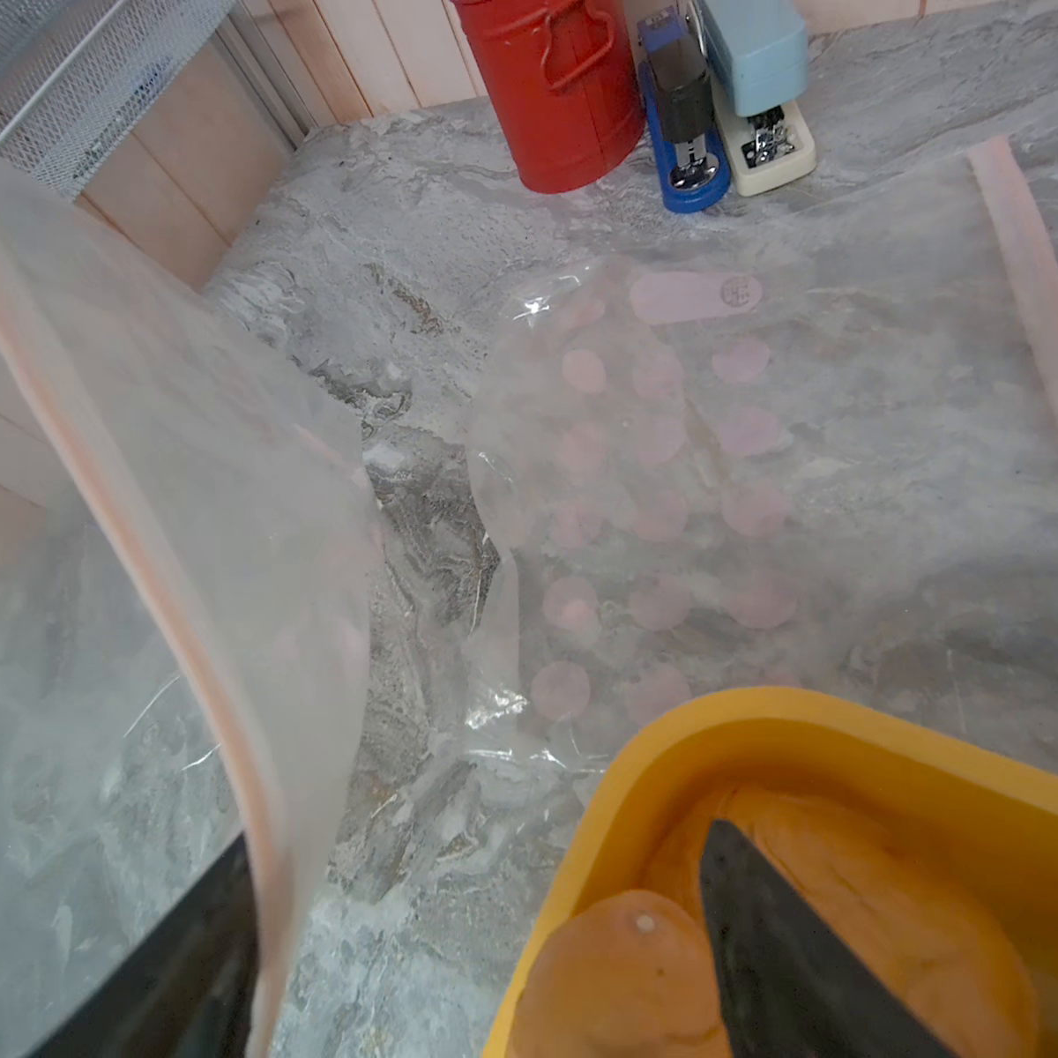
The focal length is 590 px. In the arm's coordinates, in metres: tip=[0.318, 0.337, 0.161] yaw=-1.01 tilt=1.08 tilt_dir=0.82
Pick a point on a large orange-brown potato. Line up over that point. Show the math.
Large orange-brown potato: at (910, 920)
Spot straight below the gripper: (630, 884)
Offset right in the picture ≈ 0.064 m
Offset up in the picture ≈ -0.007 m
Picture right, in the arm's axes = (cos(yaw), sin(yaw)) = (cos(-1.01), sin(-1.01)) = (0.532, -0.847)
Picture up, in the arm's axes = (-sin(yaw), cos(yaw)) = (0.847, 0.532)
Move = offset right * picture right + offset up * picture up = 0.064 * (0.532, -0.847) + (-0.007) * (0.847, 0.532) = (0.028, -0.058) m
Target = tip + move = (0.318, 0.337) + (0.028, -0.058) = (0.346, 0.279) m
Distance to move = sqrt(0.028^2 + (-0.058)^2) = 0.064 m
Lined up to begin with (within 0.02 m)? 0.064 >= 0.02, so no
